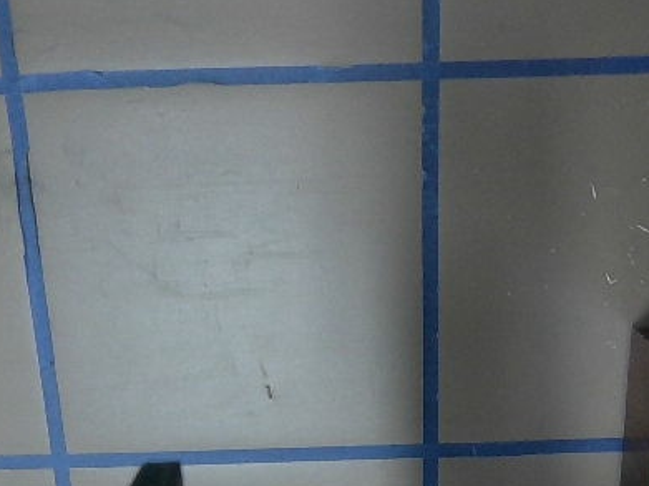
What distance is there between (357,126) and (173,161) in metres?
0.101

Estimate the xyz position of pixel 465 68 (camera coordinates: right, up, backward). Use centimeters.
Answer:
(7.4, 9.1, -40.5)

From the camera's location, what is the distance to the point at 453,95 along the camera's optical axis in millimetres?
408

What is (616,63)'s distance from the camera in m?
0.403

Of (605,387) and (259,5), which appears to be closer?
(259,5)

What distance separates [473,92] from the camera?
40.8 cm

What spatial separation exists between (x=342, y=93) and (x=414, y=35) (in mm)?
47

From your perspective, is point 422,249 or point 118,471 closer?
point 422,249

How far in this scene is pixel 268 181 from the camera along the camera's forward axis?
16.53 inches

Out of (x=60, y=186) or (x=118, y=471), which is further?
(x=118, y=471)

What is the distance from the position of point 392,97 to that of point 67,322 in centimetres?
22.1

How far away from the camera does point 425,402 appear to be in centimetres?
44.3

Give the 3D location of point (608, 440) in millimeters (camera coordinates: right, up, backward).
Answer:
(168, -117, -444)

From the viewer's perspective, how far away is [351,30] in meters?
0.403

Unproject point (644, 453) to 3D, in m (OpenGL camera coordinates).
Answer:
(0.177, -0.117, -0.413)

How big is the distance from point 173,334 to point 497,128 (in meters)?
0.213

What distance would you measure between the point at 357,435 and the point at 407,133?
178 mm

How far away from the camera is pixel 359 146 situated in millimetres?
415

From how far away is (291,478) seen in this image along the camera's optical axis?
45.4 cm

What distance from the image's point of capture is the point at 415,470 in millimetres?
451

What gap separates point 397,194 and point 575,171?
0.097 metres
